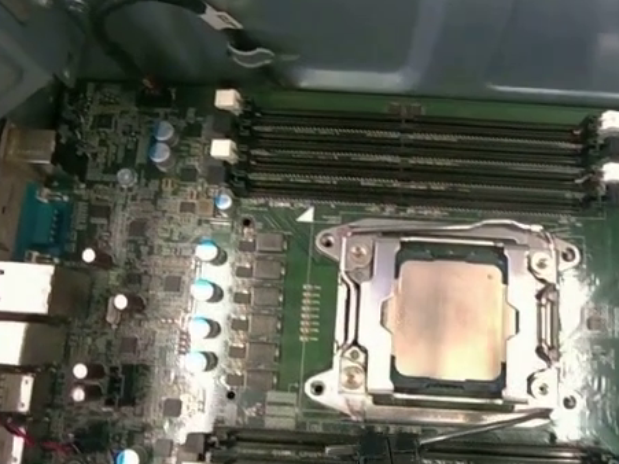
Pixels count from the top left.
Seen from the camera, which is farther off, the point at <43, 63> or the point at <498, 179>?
the point at <498, 179>
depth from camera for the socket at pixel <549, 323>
7.7 inches
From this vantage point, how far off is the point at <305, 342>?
8.1 inches
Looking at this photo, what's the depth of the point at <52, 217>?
8.5 inches
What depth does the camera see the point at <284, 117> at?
8.6 inches
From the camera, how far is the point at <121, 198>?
8.8 inches
